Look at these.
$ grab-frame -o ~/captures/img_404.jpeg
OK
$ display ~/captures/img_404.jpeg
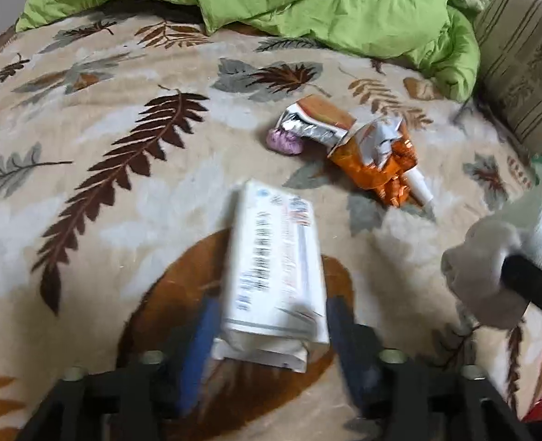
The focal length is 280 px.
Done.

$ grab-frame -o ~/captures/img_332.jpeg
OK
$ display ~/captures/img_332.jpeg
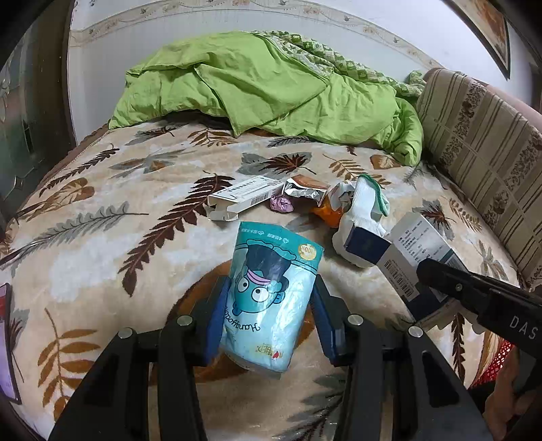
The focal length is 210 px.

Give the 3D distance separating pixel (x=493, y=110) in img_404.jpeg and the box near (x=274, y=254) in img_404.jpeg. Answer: Roughly 0.837 m in a straight line.
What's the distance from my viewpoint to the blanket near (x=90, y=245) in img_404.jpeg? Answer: Close to 0.149 m.
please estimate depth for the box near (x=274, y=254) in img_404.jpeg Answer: I'd estimate 0.153 m.
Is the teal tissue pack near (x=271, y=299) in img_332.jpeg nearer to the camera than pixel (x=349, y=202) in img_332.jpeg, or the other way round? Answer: The teal tissue pack near (x=271, y=299) in img_332.jpeg sits closer.
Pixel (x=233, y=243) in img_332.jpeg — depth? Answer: It's about 0.228 m away.
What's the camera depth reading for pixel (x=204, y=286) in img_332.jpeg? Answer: The camera is 0.179 m from pixel (x=204, y=286) in img_332.jpeg.
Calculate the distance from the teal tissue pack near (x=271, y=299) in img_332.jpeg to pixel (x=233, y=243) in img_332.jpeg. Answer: Around 0.140 m, point to point.
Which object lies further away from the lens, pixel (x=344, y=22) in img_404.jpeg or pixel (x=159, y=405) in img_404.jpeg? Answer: I'd go with pixel (x=344, y=22) in img_404.jpeg.
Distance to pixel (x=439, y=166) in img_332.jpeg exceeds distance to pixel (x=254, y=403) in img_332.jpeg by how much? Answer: Around 0.481 m, I think.
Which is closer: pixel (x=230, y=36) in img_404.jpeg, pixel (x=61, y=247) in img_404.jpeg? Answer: The nearer one is pixel (x=61, y=247) in img_404.jpeg.
